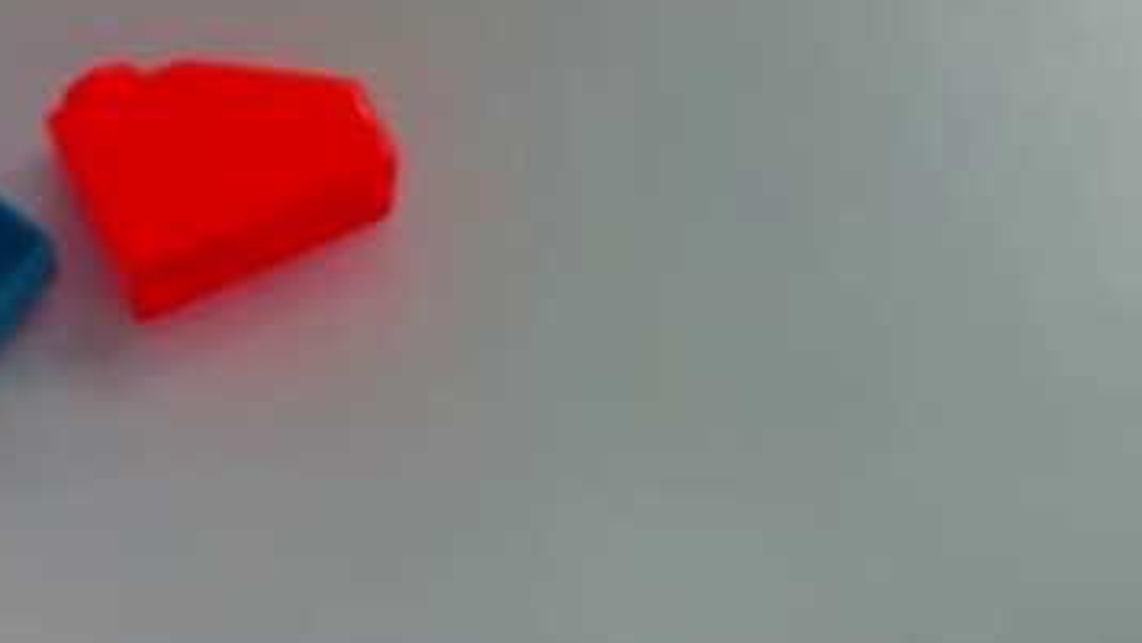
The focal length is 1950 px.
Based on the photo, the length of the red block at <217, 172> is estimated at 32 mm.
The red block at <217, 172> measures 23 mm across.
